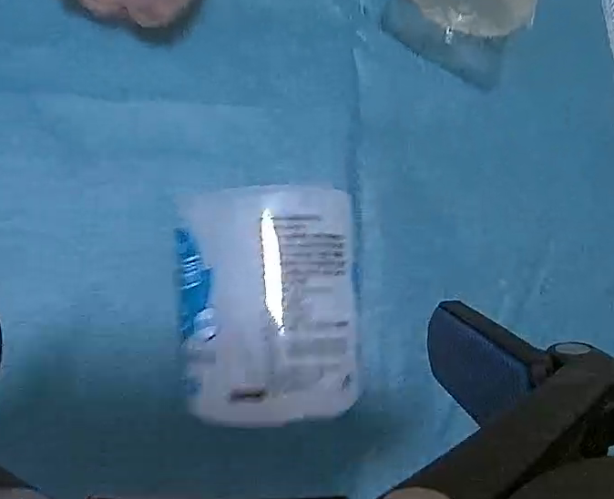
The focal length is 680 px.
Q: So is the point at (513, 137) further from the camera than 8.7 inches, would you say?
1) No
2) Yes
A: 2
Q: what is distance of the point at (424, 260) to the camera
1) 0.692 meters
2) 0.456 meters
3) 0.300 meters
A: 3
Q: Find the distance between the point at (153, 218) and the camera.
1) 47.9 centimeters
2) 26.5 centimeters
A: 2
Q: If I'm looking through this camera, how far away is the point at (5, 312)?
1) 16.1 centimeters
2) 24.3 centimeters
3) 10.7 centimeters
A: 2
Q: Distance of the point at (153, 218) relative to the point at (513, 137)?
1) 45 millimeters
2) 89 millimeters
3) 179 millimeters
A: 3
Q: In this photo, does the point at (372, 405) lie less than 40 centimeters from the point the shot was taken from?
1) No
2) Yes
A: 2
